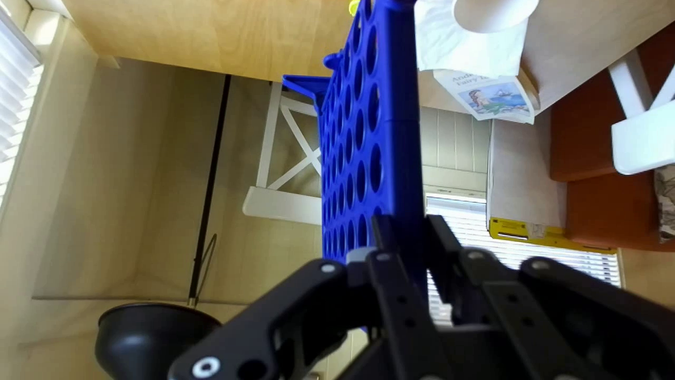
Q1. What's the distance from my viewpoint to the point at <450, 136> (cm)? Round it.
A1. 165

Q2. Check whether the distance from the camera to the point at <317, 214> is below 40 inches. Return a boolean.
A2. False

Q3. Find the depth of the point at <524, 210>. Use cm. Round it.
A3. 160

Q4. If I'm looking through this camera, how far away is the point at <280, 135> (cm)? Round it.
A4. 144

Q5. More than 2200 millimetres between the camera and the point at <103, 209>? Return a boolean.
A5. False

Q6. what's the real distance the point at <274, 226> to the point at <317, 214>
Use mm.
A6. 204

